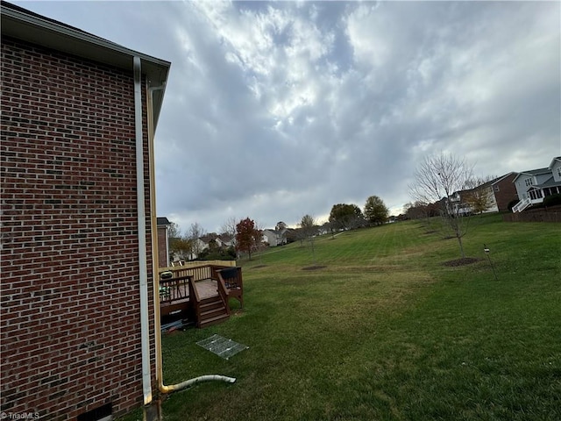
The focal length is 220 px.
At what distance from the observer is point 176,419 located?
129 inches

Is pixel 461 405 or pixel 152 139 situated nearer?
pixel 461 405

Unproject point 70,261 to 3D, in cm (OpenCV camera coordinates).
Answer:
(-309, 76, 330)

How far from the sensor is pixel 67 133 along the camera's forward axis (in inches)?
140

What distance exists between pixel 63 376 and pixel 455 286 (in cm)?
1104

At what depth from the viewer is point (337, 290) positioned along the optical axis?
10.2m

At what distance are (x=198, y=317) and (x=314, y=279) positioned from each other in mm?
7741

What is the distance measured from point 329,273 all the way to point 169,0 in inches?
627

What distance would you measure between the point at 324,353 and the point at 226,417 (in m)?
2.33

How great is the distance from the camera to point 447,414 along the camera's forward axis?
8.90ft

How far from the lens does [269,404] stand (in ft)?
11.2

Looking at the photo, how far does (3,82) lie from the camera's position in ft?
10.6

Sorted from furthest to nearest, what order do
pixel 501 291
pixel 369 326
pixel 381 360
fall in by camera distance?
pixel 501 291 → pixel 369 326 → pixel 381 360

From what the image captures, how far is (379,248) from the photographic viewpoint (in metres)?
24.4

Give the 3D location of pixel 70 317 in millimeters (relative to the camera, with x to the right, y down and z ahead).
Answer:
(-2998, 1521, 3201)

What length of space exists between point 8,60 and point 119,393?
5228 millimetres

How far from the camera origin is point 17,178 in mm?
3139

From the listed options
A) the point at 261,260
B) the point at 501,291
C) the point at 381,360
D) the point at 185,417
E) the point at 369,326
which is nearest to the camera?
the point at 185,417

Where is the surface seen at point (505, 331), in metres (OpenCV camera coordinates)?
(4.53, 2.43, 4.52)

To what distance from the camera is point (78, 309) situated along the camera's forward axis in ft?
10.7

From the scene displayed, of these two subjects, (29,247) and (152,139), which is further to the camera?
(152,139)

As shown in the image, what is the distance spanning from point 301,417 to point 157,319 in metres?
2.74
